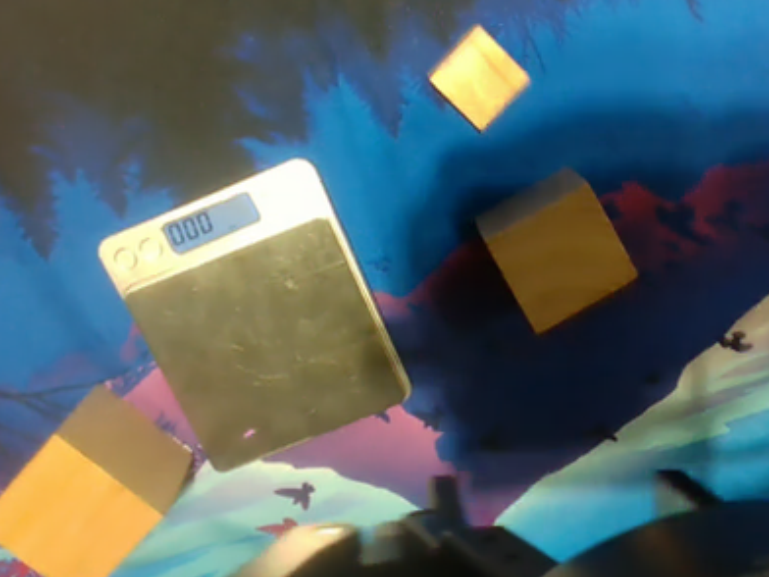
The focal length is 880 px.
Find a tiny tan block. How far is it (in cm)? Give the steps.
Position in the image: (479, 77)
Edges: (451, 51), (508, 107)
Size in pixels = sqrt((508 - 451)^2 + (107 - 51)^2) = 80 px
True size: about 3.3 cm
Distance from the camera = focal length * true size / size in pixels = 880 * 3.3 / 80 = 36.3 cm
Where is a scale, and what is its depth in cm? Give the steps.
Position in the image: (234, 273)
Edges: (202, 198), (306, 437)
Size in pixels = sqrt((306 - 202)^2 + (437 - 198)^2) = 261 px
True size: about 12.3 cm
Distance from the camera = focal length * true size / size in pixels = 880 * 12.3 / 261 = 41.5 cm
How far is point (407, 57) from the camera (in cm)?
39.0
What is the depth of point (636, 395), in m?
0.44
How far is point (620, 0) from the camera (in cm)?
38.6
